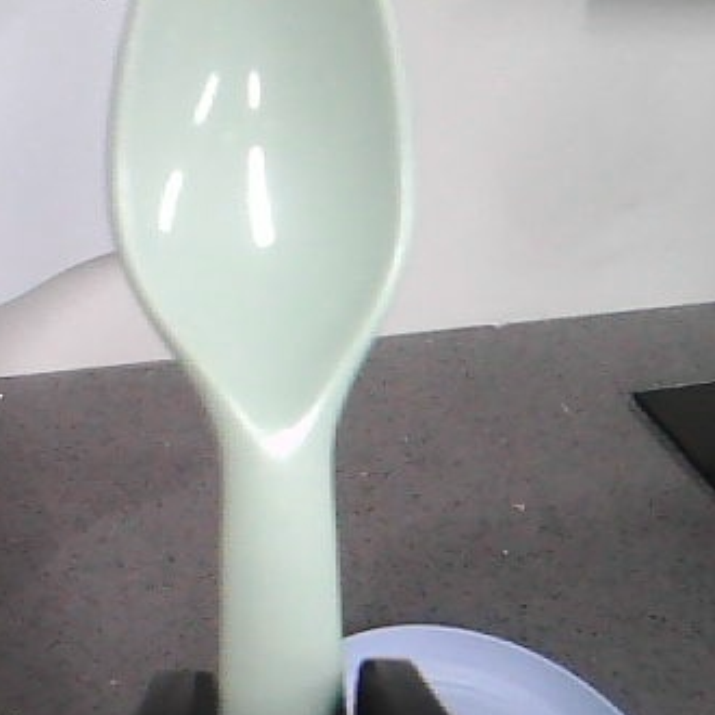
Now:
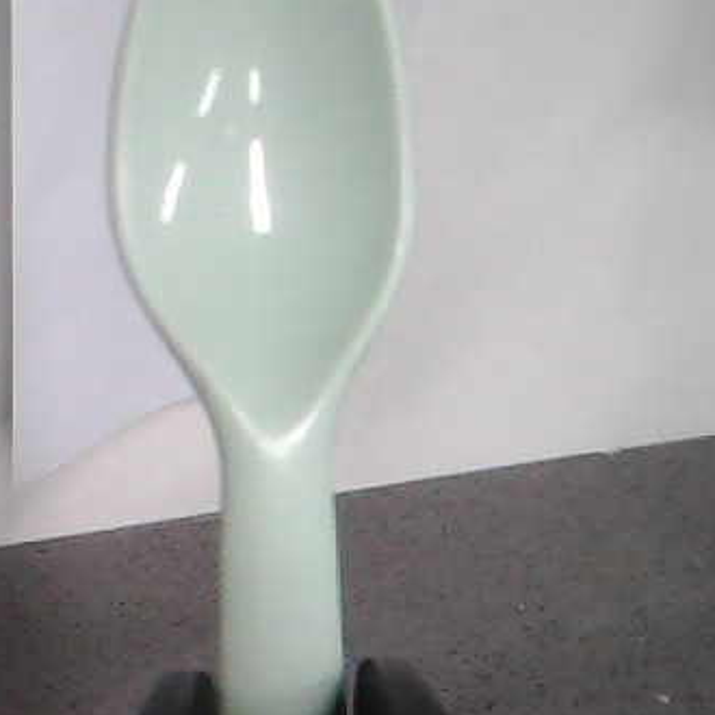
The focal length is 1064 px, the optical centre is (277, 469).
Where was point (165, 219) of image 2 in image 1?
moved
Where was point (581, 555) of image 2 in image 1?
[465, 402]
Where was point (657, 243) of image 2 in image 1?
[522, 123]
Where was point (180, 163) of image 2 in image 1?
moved
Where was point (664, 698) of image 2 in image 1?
[523, 507]
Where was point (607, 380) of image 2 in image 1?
[490, 254]
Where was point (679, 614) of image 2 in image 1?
[545, 447]
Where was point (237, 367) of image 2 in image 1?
moved
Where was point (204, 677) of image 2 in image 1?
on the gripper
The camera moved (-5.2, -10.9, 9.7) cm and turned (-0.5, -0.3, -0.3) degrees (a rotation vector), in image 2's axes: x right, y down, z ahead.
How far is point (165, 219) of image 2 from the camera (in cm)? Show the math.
Same point in image 1: it moved, so can't triangulate
Depth by eye: about 12.2 cm
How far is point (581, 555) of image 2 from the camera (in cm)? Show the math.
Same point in image 1: (465, 402)
Lens distortion: small
Without the rotation = (465, 402) rotated by (0.5, 0.3, 0.3) degrees = (471, 394)
Shift in y = 394 - 555 = -161 px
Pixels from centre = 394 - 469 = -75 px
Depth = (focal length * move down - pixels from centre * move ahead) / shift = (1064 * (-10.9) - (-75) * 9.7) / (-161) = (-11597.6 - (-727.5)) / (-161) = -10870.1 / (-161) = 67.5 cm
